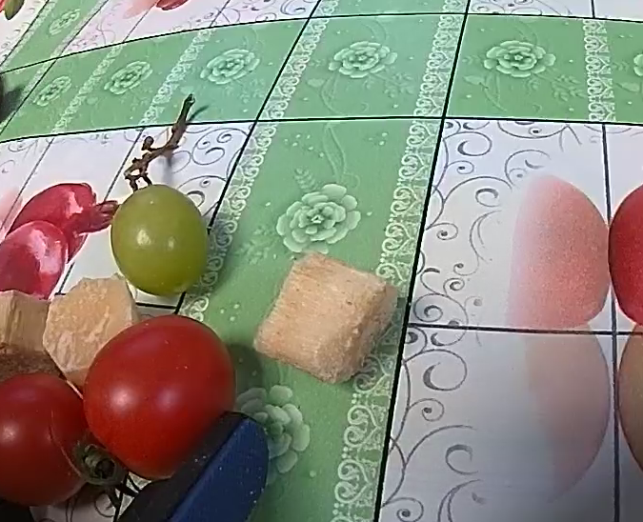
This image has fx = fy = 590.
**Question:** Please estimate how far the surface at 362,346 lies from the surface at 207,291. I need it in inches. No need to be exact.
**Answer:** approx 2in

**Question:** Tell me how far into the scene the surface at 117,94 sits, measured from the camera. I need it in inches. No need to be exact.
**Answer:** I'd estimate 9in.

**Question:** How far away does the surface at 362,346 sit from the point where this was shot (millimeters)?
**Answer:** 119mm, roughly.

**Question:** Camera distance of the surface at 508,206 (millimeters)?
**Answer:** Looks like 143mm.

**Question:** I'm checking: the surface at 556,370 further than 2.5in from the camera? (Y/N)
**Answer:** Y

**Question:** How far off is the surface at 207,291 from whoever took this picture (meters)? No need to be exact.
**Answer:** Roughly 0.15m.

